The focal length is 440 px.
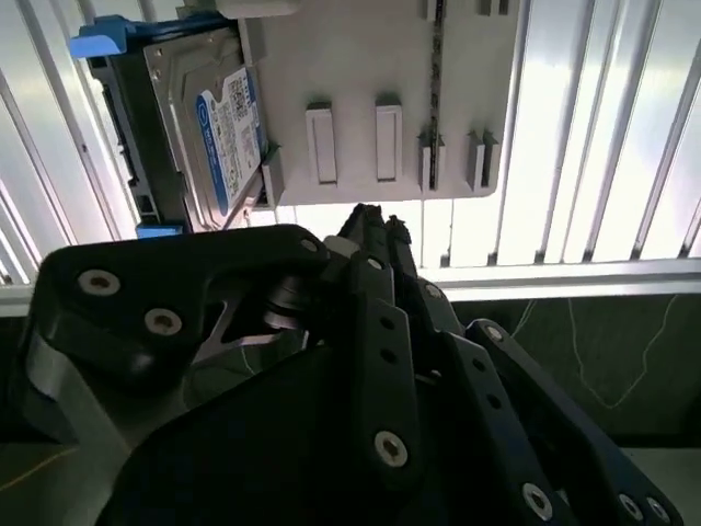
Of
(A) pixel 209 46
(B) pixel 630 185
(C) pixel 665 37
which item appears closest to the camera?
(A) pixel 209 46

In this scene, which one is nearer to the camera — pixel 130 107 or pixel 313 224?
pixel 130 107

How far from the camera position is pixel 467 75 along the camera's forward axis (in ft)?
0.936

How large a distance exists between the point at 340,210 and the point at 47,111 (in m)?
0.227

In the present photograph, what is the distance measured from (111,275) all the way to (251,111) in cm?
21.9

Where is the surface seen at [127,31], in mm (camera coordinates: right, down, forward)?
(-75, -78, 146)

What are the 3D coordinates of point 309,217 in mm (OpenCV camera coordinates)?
(-32, -35, 354)

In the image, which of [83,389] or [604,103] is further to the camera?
[604,103]

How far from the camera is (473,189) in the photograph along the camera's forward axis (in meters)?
0.305

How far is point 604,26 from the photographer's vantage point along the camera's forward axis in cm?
27.5

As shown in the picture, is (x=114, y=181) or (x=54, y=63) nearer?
(x=54, y=63)

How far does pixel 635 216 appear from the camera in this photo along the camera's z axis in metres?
0.343

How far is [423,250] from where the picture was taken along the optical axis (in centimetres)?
36.8

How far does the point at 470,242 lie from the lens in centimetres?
36.2

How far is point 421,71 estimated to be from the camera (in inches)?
11.20

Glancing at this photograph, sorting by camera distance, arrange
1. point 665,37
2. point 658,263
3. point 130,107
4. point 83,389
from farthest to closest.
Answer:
point 658,263 → point 665,37 → point 130,107 → point 83,389

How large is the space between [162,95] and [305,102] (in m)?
0.148

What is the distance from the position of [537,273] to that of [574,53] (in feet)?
0.571

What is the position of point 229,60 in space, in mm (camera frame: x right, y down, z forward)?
(-64, -107, 232)

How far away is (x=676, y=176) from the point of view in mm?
325

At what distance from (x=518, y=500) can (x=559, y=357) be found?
161.9cm

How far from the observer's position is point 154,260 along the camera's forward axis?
3.18 inches

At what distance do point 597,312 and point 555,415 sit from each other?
1516 mm
